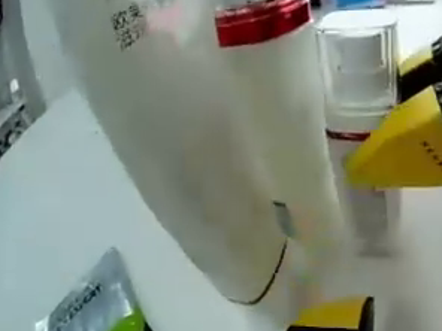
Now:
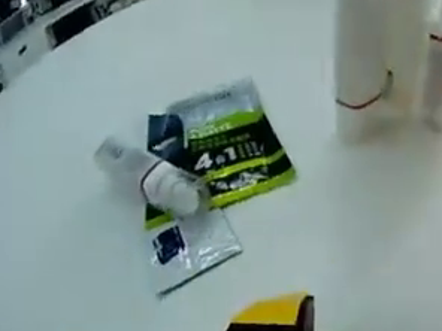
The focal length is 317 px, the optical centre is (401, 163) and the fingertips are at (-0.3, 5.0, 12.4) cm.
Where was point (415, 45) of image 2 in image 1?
[302, 148]
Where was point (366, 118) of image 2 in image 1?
[281, 286]
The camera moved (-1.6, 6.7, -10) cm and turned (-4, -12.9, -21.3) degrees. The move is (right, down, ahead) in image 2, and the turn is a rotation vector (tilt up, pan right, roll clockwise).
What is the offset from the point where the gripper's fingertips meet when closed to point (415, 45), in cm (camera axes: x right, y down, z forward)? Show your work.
Same point in image 1: (302, 148)
Lens distortion: too large to triangulate
Depth ~ 22.9 cm
Right of the camera ~ 1.1 cm
Down from the camera ~ -9.0 cm
Offset = (right, down, depth) - fingertips = (1.1, -9.0, 22.9) - (-0.3, 5.0, 12.4) = (1.4, -14.0, 10.5) cm
Between the fingers? no
